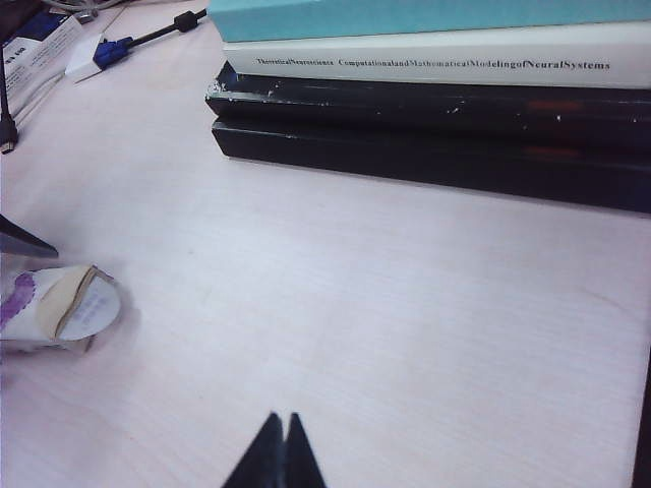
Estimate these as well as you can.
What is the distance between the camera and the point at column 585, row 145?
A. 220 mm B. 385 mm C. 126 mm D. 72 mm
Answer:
A
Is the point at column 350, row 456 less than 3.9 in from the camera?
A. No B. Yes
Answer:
A
